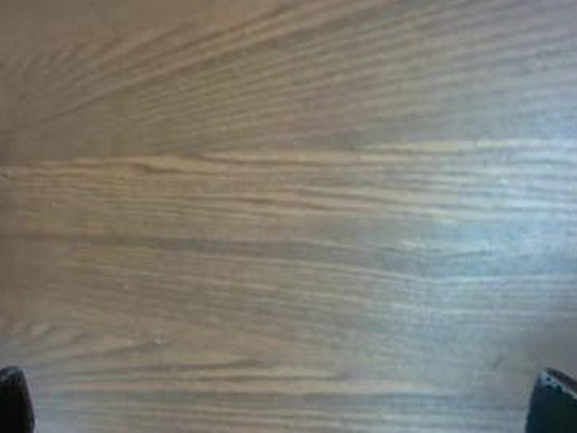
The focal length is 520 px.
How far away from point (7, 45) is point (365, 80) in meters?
0.432

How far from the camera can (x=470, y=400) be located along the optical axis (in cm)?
33.0

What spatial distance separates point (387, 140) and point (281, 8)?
14.5 cm

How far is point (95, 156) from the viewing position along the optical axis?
49.2 centimetres

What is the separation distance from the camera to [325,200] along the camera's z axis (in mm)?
384

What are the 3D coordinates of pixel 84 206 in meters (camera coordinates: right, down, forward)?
(-0.198, -0.009, 0.492)

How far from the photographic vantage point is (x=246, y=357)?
1.321ft

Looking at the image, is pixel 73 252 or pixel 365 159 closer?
pixel 365 159

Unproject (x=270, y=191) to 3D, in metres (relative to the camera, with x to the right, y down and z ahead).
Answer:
(-0.015, -0.020, 0.405)

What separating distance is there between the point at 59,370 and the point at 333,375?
0.928 feet

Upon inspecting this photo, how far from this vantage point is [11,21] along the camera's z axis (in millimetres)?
568

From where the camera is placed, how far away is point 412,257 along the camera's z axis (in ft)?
1.158

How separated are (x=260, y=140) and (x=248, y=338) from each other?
157 mm

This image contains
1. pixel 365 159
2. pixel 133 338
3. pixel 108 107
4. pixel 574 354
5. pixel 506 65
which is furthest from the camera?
pixel 108 107

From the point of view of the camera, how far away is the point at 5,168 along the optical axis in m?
0.551

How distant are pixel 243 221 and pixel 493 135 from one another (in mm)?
195

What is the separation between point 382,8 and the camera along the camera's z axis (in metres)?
0.376

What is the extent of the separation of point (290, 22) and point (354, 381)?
0.913ft

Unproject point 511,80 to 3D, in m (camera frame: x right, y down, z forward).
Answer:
(0.144, -0.089, 0.334)

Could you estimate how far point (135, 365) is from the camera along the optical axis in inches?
17.74

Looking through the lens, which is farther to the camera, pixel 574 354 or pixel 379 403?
pixel 379 403

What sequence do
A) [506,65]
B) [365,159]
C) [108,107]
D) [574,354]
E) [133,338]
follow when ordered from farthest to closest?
[108,107]
[133,338]
[365,159]
[506,65]
[574,354]
